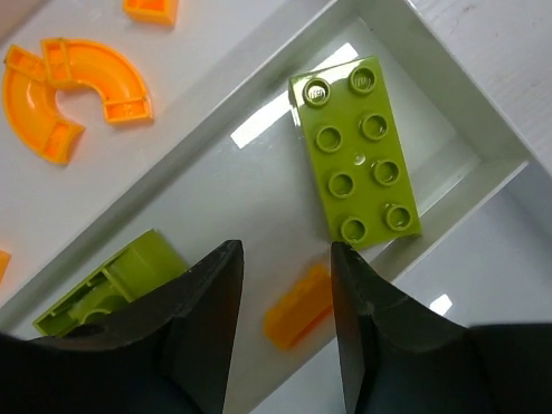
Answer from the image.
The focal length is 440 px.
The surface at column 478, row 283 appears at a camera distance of 17.0 cm.
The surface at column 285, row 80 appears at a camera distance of 16.4 cm.
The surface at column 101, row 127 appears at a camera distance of 16.9 cm.
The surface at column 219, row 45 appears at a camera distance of 16.5 cm.
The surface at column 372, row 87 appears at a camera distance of 14.3 cm.
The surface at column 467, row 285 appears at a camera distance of 17.0 cm.
